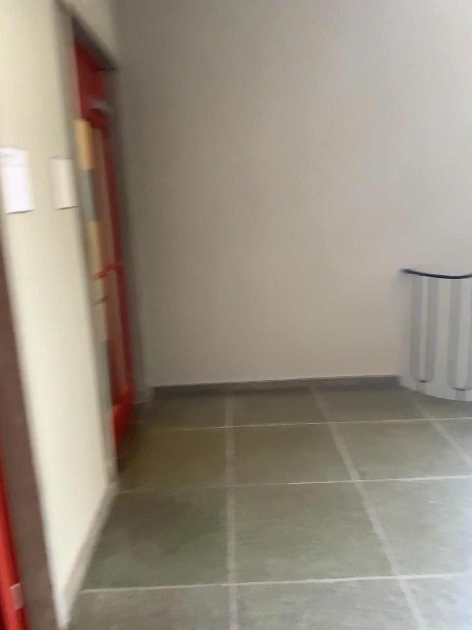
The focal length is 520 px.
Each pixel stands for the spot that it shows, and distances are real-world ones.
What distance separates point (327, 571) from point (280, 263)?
235cm

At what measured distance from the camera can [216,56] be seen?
144 inches

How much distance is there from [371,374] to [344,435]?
1.00 meters

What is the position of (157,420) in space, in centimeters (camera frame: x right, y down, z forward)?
(-56, 76, 369)

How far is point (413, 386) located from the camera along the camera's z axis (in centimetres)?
415

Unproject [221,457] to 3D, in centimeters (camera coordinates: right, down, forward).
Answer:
(-9, 86, 312)

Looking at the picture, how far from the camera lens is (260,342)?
4137 millimetres

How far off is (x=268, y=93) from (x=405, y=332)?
2.09 metres

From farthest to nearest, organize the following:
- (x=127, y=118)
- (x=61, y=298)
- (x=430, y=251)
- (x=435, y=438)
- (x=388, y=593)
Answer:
(x=430, y=251), (x=127, y=118), (x=435, y=438), (x=61, y=298), (x=388, y=593)

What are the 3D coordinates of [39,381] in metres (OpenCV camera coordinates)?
(-0.73, 0.25, 1.93)

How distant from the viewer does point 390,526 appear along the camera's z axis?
242cm

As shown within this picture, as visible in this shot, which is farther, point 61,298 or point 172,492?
point 172,492

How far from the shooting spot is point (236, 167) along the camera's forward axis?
3.84m

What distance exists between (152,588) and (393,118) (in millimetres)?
3366

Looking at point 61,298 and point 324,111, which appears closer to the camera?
point 61,298

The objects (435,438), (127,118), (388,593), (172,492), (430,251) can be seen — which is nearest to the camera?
(388,593)

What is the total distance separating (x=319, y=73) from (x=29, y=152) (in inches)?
97.9

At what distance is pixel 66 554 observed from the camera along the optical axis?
2104mm

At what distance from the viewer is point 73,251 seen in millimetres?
2457

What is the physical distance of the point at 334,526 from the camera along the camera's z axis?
2.44m

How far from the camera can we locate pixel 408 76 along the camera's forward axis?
12.2ft

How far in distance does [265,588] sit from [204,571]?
0.27 metres

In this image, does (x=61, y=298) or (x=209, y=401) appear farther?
(x=209, y=401)
